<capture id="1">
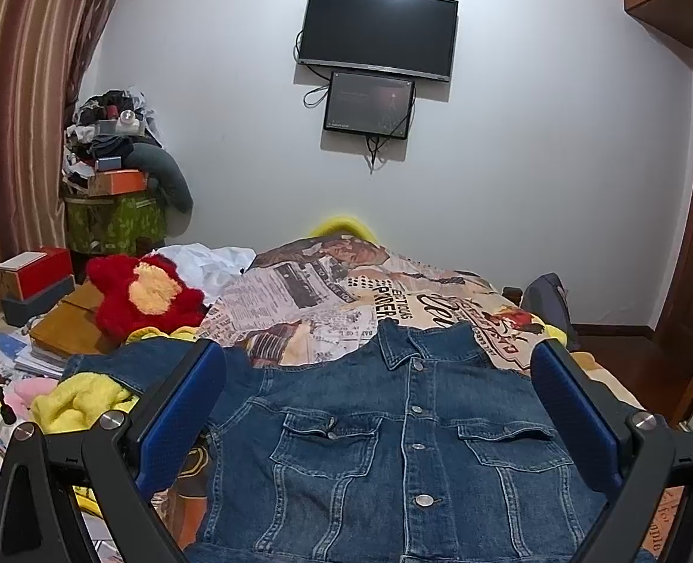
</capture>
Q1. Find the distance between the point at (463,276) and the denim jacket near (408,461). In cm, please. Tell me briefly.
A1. Approximately 81.6 cm.

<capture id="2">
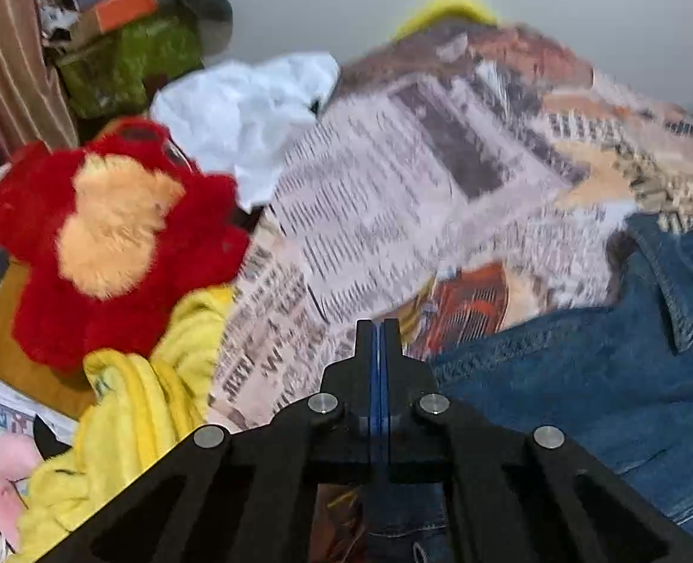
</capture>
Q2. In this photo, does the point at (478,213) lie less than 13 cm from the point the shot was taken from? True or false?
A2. false

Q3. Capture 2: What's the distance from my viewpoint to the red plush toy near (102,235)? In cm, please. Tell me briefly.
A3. 27.8 cm, roughly.

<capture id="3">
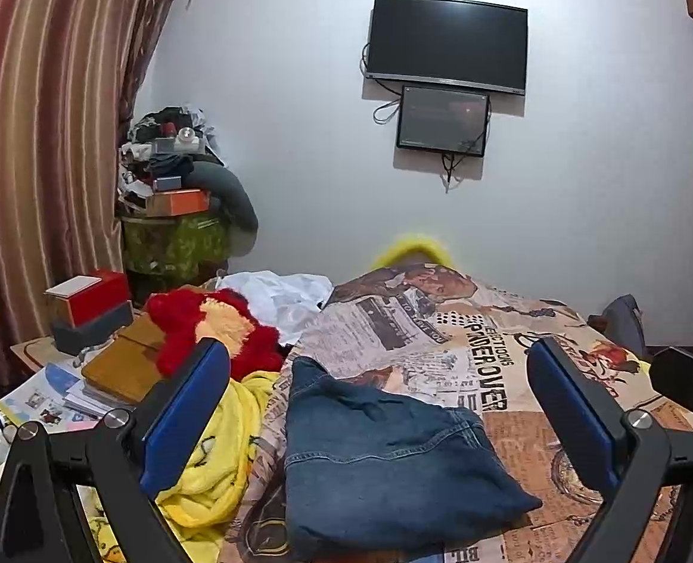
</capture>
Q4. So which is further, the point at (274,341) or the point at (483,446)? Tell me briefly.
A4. The point at (274,341) is more distant.

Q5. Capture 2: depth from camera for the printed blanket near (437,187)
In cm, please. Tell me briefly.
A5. I'd say 33.0 cm.

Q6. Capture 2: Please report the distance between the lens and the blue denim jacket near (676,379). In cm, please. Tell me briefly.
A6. Looks like 16.2 cm.

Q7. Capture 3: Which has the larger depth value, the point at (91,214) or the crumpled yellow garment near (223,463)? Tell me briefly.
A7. The point at (91,214), by depth.

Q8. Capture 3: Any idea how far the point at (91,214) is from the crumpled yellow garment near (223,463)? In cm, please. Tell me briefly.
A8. About 155.9 cm.

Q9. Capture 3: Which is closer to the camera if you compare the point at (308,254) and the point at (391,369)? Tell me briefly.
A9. It's the point at (391,369).

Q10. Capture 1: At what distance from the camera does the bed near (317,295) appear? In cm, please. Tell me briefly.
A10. Roughly 90.4 cm from the viewpoint.

